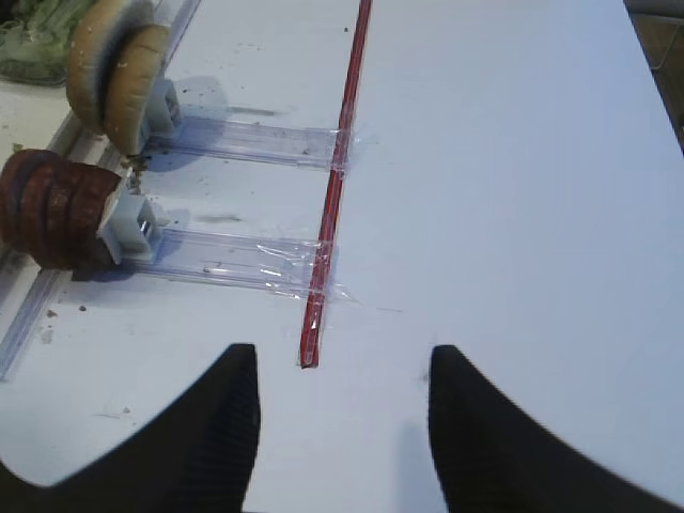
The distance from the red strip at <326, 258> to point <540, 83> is 26.3 cm.
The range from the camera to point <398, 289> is 33.2 cm.
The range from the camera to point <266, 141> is 40.4 cm.
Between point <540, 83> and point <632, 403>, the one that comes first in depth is point <632, 403>.
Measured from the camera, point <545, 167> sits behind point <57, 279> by 7.6 cm.
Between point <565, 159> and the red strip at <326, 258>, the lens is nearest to the red strip at <326, 258>.
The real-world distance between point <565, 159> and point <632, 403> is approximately 19.0 cm.
